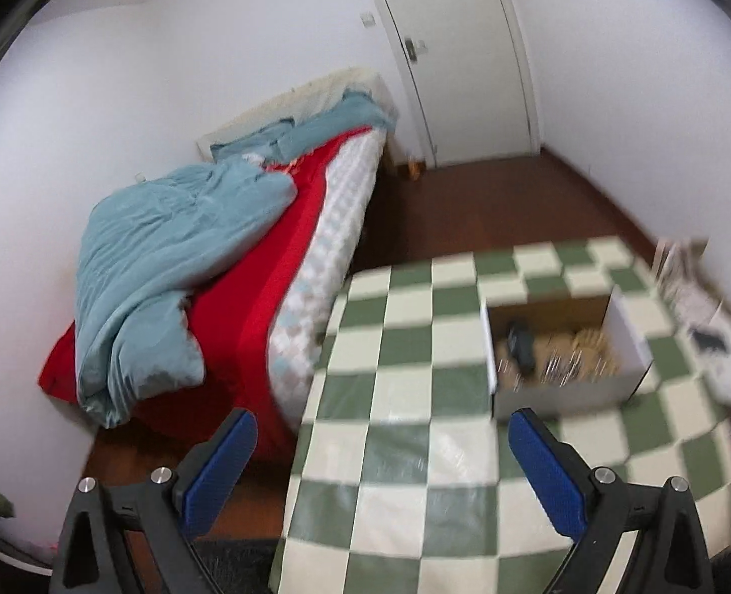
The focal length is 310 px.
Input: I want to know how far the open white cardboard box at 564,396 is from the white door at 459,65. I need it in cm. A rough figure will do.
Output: Around 228 cm
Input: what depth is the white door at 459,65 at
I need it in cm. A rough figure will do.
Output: Around 165 cm
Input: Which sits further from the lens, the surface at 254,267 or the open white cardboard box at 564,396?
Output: The surface at 254,267
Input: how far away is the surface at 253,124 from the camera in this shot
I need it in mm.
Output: Around 2038 mm
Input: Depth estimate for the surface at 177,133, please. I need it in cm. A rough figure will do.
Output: Around 210 cm
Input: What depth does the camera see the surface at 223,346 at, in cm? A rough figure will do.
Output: Around 49 cm
